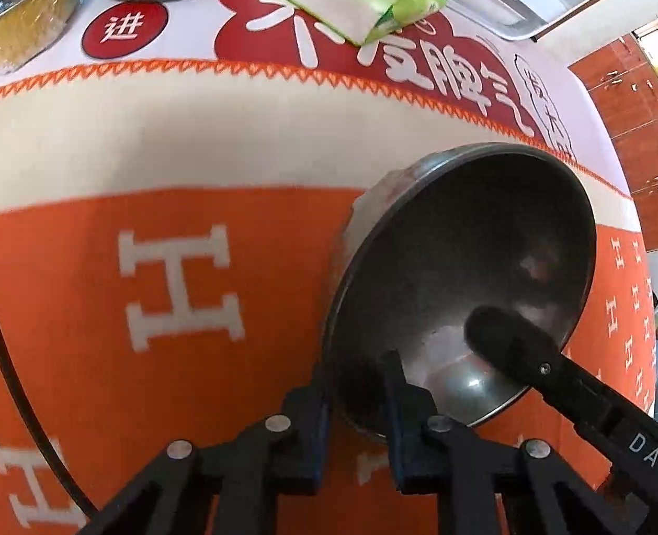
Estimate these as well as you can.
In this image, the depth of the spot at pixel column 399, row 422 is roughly 0.08 metres.
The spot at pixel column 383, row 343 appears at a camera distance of 0.13 metres.
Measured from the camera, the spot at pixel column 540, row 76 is 0.34 metres away.
